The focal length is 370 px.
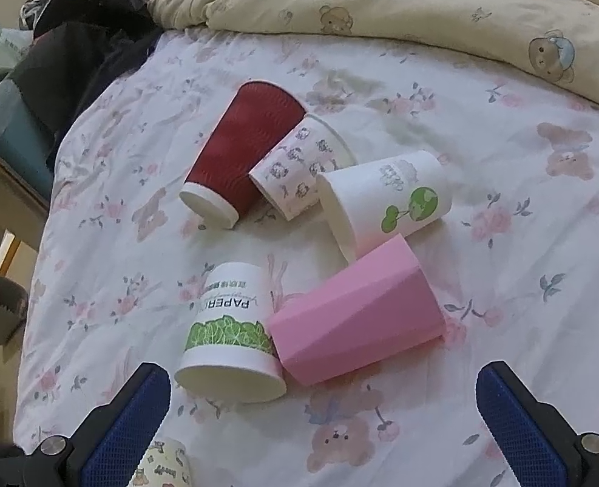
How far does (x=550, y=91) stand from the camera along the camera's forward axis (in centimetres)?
27.6

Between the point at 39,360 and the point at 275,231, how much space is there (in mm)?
305

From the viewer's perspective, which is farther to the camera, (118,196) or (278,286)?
(118,196)

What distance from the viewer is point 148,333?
1.027ft

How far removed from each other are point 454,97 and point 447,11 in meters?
0.109

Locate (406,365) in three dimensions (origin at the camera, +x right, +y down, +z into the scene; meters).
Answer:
(0.067, 0.077, 0.220)

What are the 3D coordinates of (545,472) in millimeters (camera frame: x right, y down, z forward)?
(54, 51, 58)

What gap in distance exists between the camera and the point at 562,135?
252mm

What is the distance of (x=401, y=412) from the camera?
20.2cm

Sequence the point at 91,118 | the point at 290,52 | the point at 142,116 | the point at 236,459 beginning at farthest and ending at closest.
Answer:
the point at 91,118, the point at 142,116, the point at 290,52, the point at 236,459

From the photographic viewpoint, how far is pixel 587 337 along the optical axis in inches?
6.76

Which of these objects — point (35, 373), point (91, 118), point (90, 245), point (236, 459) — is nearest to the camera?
point (236, 459)

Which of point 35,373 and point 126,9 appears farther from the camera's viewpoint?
point 126,9

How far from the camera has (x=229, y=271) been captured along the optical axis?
0.255 m

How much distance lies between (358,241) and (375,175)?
4.6 centimetres

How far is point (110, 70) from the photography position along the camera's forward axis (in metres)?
0.801

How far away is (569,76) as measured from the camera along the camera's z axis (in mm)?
251

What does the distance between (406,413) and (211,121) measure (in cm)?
41.6

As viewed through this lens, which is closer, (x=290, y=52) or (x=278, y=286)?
(x=278, y=286)

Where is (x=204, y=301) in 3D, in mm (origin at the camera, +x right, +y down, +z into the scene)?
(-64, 38, 244)

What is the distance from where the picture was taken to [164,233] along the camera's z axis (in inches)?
14.96

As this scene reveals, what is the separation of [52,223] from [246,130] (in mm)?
354

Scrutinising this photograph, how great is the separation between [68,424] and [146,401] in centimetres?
28.0
